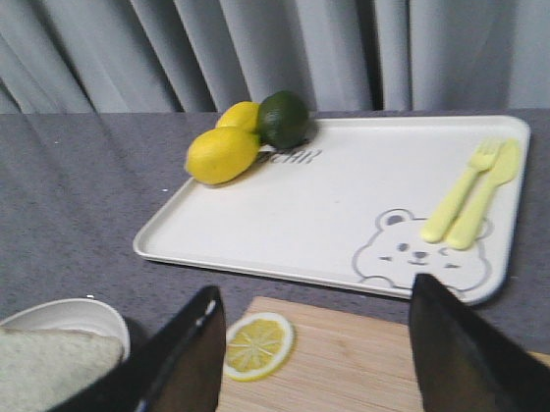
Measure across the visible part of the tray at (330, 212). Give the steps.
Actual span ≈ 37.2 cm
Edges: (183, 186), (516, 211)
Apparent span = √((516 − 183)² + (211 − 186)²) = 334 px
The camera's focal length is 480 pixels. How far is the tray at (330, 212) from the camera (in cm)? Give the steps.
Depth = focal length × actual span ÷ apparent span = 480 × 37.2 ÷ 334 = 53.5 cm
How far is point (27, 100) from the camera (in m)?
0.969
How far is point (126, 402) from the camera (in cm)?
6.8
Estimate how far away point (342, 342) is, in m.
0.354
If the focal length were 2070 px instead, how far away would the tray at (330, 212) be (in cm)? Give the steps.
Depth = focal length × actual span ÷ apparent span = 2070 × 37.2 ÷ 334 = 230.6 cm
